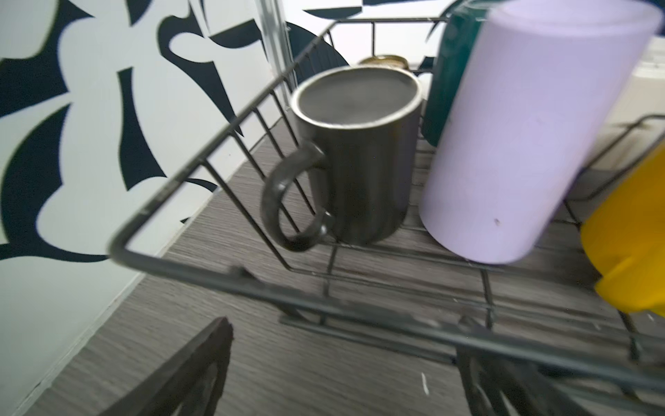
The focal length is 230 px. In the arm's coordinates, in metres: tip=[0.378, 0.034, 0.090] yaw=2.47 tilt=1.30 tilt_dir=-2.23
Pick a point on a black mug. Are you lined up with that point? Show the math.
Black mug: at (360, 155)
Spot straight below the gripper: (345, 376)
Error right in the image ≈ 0.013 m
Error up in the image ≈ 0.068 m
Image right, in the arm's axes = (cos(yaw), sin(yaw)) = (cos(2.47), sin(2.47)) = (-0.783, 0.622)
Image up, in the arm's axes = (-sin(yaw), cos(yaw)) = (-0.622, -0.783)
Move = error right × image right + error up × image up = 0.013 × (-0.783, 0.622) + 0.068 × (-0.622, -0.783) = (-0.052, -0.045) m
Target = tip + move = (0.378, 0.034) + (-0.052, -0.045) = (0.326, -0.011) m
Distance to move = √((-0.052)² + (-0.045)²) = 0.069 m
Lined up (within 0.02 m)? 0.069 ≥ 0.02, so no
